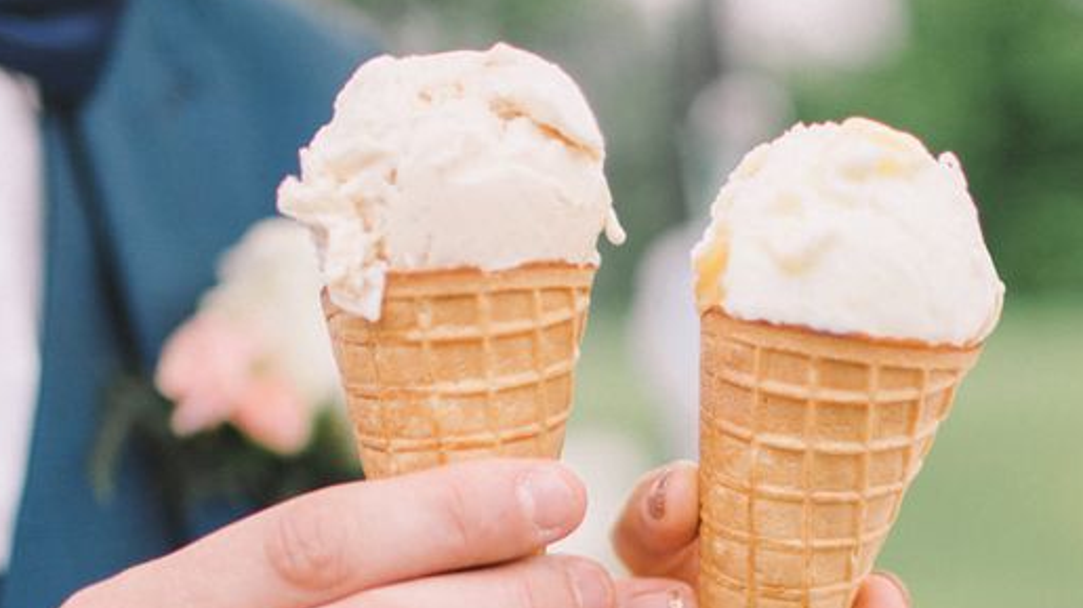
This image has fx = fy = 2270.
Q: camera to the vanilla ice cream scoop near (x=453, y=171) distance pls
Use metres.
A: about 0.440 metres
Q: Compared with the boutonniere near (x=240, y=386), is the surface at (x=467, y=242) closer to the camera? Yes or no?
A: yes
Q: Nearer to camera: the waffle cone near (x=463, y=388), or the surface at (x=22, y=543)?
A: the waffle cone near (x=463, y=388)
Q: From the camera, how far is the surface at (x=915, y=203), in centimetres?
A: about 45.0 centimetres
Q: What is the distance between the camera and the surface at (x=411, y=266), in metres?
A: about 0.445 metres
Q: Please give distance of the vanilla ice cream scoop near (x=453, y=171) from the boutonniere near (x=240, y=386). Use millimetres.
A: about 148 millimetres
